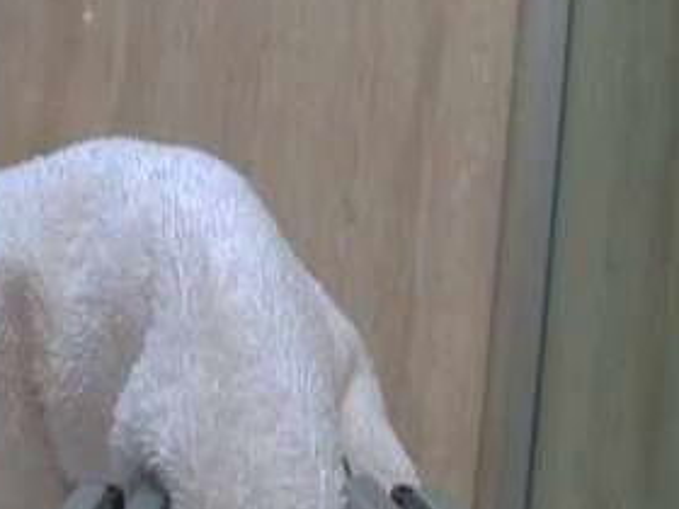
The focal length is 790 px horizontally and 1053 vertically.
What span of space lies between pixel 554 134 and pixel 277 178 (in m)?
0.25

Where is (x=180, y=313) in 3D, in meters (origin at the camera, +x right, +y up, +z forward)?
(-0.035, -0.010, 0.168)

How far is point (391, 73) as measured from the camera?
0.73 m

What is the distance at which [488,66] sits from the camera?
759 millimetres

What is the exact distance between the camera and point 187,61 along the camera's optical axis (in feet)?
2.19

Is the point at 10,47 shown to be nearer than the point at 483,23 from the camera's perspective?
Yes

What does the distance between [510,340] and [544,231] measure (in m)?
0.08

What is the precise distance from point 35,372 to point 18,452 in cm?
1.4

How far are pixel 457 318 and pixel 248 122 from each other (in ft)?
0.77

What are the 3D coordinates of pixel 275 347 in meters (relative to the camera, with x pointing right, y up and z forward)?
(-0.014, -0.015, 0.171)

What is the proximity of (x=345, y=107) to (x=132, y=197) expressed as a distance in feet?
1.79

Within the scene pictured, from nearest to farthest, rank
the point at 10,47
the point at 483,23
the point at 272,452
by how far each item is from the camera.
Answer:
1. the point at 272,452
2. the point at 10,47
3. the point at 483,23

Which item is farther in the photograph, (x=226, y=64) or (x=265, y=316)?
(x=226, y=64)

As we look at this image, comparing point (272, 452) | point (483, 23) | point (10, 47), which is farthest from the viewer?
point (483, 23)

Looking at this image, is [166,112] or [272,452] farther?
[166,112]

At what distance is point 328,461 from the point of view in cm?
16.8

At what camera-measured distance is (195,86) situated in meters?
0.67

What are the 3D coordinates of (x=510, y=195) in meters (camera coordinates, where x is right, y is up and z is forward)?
(0.151, 0.042, 0.752)

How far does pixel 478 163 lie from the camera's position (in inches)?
29.75

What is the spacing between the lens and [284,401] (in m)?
0.17

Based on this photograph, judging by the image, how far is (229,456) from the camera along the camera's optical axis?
0.525 ft

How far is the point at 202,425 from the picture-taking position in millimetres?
160
